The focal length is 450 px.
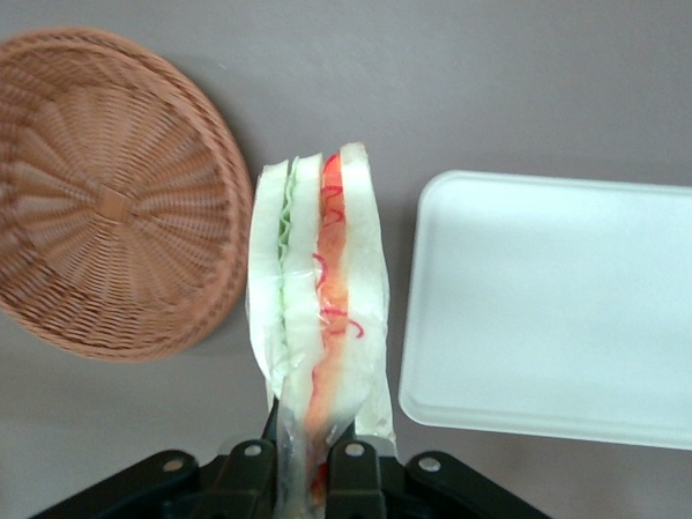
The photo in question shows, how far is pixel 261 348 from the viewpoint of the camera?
144mm

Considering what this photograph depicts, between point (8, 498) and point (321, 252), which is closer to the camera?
point (321, 252)

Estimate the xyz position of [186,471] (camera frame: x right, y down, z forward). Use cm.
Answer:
(-3.8, 5.1, 10.6)

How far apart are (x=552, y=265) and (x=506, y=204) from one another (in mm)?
75

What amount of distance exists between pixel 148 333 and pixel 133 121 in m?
0.201

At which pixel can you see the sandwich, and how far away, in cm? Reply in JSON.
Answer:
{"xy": [319, 334], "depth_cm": 14.0}

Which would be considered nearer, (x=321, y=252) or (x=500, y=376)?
(x=321, y=252)

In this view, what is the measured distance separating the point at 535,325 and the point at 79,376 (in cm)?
50.3

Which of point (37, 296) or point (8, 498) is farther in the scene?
point (8, 498)

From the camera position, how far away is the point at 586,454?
477mm

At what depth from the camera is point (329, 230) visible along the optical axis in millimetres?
159

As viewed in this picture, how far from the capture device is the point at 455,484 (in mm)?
99

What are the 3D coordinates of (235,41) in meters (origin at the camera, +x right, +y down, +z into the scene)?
(-0.098, -0.192, 0.399)

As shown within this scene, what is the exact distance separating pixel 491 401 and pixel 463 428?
0.147ft

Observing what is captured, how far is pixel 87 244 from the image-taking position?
447 millimetres

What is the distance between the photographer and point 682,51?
0.369 metres

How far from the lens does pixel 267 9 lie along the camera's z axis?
1.279 ft

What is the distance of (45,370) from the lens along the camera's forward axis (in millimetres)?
512
